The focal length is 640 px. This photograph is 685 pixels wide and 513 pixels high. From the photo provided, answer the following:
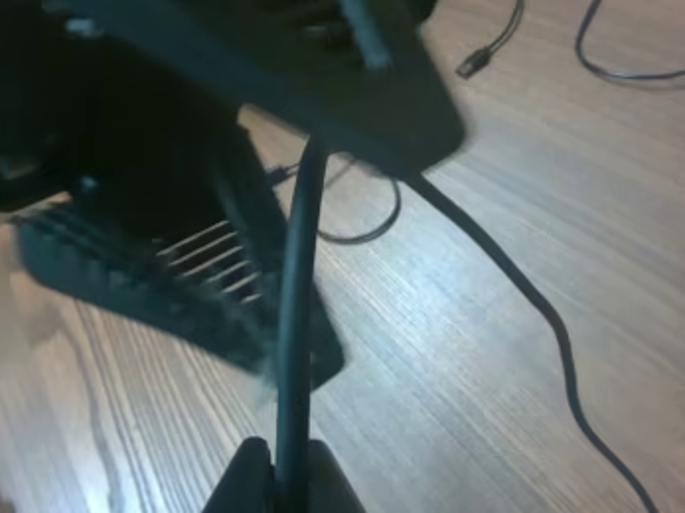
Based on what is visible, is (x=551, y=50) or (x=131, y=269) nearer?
(x=131, y=269)

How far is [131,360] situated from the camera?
55.7 cm

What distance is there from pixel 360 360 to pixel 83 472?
0.819 ft

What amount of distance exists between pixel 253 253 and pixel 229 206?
0.015 m

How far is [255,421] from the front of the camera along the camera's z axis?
1.574ft

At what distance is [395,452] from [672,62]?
36.2 centimetres

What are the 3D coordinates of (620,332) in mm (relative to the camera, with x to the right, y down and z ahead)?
(173, 47, 417)

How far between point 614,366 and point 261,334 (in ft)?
1.087

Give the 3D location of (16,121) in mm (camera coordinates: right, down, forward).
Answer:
(-66, -28, 124)

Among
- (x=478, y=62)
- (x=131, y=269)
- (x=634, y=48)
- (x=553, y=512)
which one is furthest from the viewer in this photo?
(x=478, y=62)

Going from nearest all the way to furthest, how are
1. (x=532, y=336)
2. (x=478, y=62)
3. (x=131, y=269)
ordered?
(x=131, y=269) → (x=532, y=336) → (x=478, y=62)

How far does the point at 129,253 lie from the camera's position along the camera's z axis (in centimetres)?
14.3

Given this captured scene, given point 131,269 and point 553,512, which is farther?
point 553,512

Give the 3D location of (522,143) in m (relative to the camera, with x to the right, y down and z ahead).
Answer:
(0.142, -0.091, 0.521)

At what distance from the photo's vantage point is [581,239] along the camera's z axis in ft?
1.505

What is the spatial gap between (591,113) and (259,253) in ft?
1.417

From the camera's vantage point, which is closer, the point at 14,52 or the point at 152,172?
the point at 14,52

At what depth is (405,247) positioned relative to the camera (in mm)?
510

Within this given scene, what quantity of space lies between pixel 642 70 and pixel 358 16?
493 millimetres

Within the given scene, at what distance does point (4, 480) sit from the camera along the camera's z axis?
0.542m

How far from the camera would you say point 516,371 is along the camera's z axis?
429 mm

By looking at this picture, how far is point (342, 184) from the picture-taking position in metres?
0.570

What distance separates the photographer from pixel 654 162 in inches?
18.43
